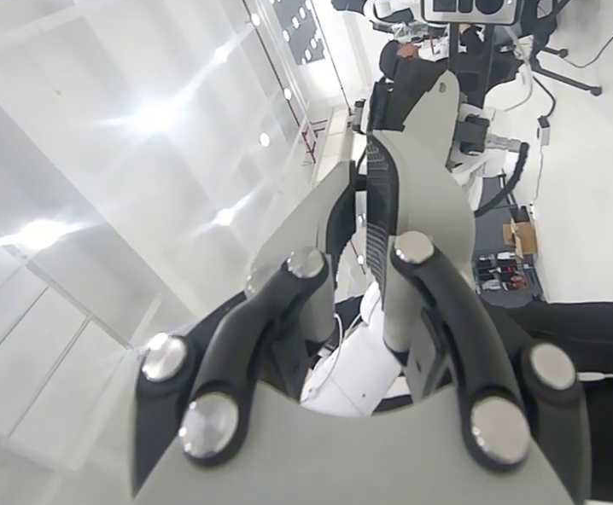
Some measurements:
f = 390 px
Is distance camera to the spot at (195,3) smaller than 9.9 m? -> yes
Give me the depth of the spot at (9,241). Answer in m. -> Around 4.27 m.
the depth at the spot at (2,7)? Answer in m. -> About 3.74 m from the camera.
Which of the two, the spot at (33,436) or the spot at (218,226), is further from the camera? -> The spot at (218,226) lies farther out.
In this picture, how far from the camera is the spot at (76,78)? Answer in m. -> Looks like 4.31 m.
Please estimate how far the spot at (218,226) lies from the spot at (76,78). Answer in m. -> Straight line: 2.60 m.
